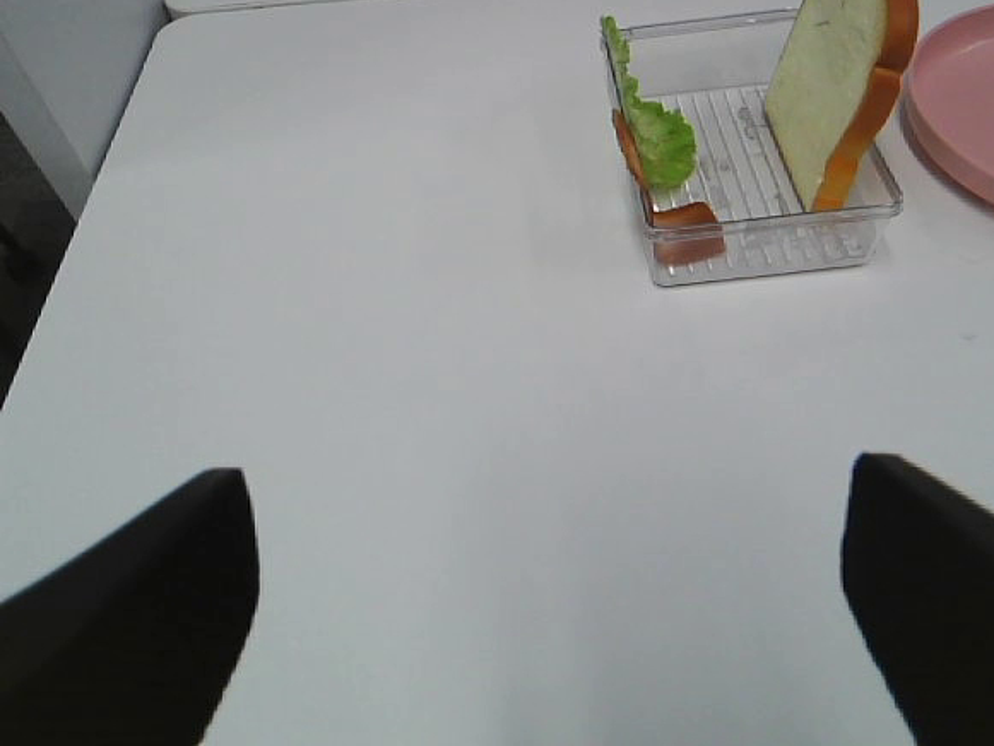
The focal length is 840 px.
How far sideways must you move the gripper to be aligned with the lettuce (inches)? Round it.
Roughly 3 inches to the right.

How far sideways must you move the gripper to be aligned with the bread slice (inches)? Round it.
Roughly 6 inches to the right.

Advance the TCP 18 inches along its approach direction: would it remain short of the bread slice? Yes or no?
No

How far should the end effector advance along its axis to be level with the lettuce (inches)? Round it.
15 inches in the pointing direction.

